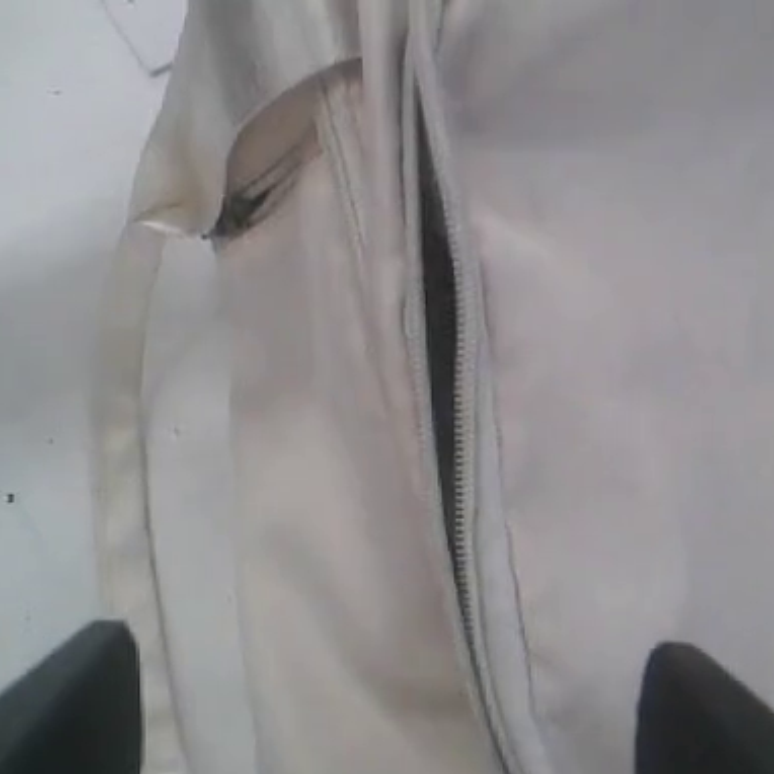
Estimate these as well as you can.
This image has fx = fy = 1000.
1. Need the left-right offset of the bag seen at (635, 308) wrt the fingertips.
6.8 cm right.
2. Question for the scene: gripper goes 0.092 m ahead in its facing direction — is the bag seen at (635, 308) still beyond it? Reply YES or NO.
YES.
